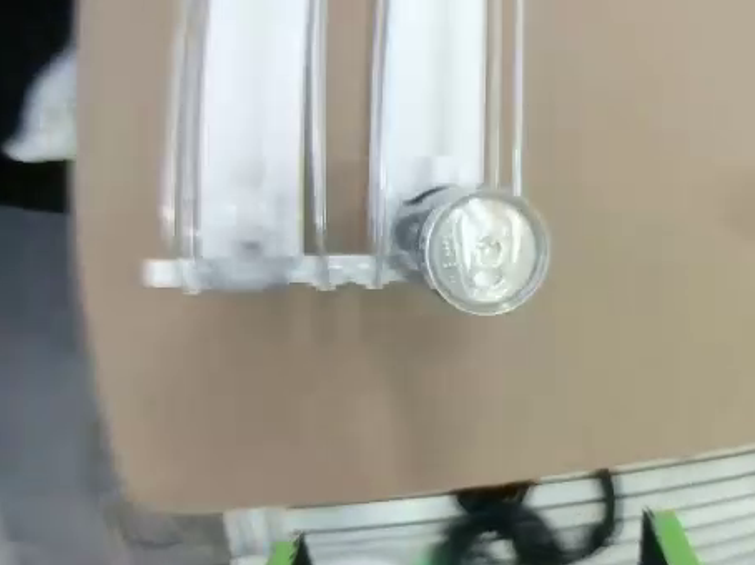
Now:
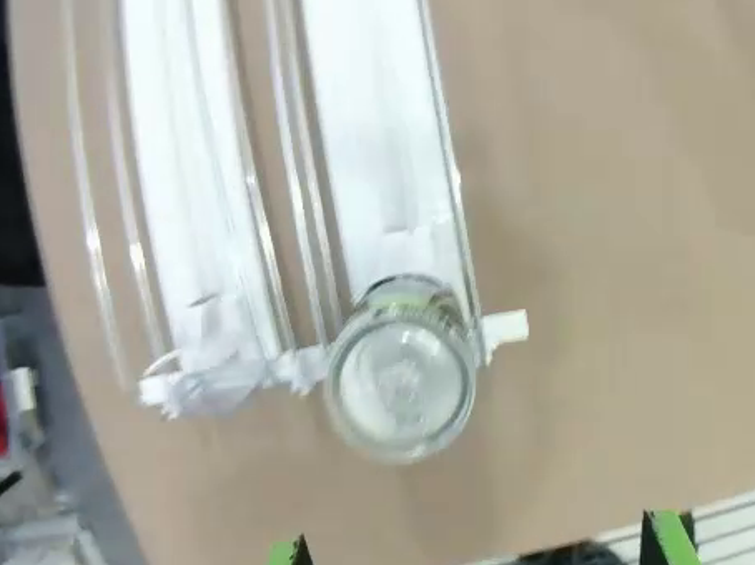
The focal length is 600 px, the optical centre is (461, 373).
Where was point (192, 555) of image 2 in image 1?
[160, 455]
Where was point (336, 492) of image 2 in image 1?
[327, 401]
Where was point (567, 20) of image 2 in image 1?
[606, 19]
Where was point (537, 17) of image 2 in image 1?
[583, 10]
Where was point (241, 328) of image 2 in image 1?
[271, 222]
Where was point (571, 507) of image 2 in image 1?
[541, 444]
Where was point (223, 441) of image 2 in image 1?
[224, 334]
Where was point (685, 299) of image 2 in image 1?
[663, 268]
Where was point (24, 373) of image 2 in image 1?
out of view
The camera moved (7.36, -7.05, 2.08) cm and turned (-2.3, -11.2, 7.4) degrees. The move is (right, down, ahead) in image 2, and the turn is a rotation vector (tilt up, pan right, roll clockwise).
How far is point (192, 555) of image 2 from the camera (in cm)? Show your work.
In image 1: (160, 455)
Lens distortion: too large to triangulate
Estimated depth ≈ 39.7 cm
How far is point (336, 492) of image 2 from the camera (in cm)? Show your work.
In image 1: (327, 401)
Lens distortion: small
Corrected for the turn = (327, 401) rotated by (2.3, 11.2, -7.4) degrees = (449, 386)
Shift in x = 449 − 336 = 113 px
Pixels from centre = 449 − 461 = -12 px
Depth = (focal length × move right − pixels from centre × move ahead) / shift = (600 × 7.36 − (-12) × 2.08) / 113 = (4416 − (-24.96)) / 113 = 4440.96 / 113 = 39.3 cm
